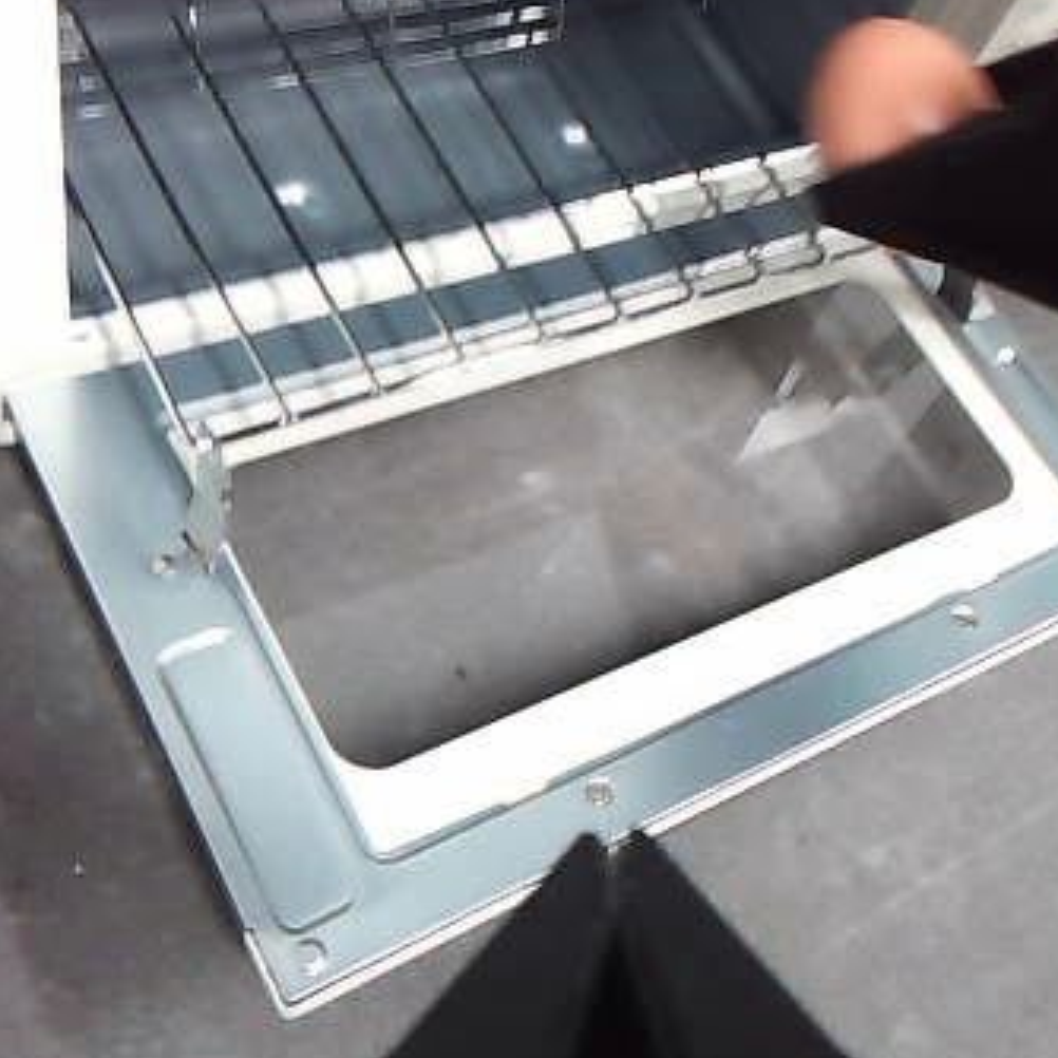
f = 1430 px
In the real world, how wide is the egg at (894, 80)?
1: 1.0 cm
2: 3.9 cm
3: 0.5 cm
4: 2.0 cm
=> 2
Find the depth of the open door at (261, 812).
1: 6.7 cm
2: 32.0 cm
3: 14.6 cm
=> 2
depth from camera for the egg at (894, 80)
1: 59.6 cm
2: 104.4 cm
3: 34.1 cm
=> 3
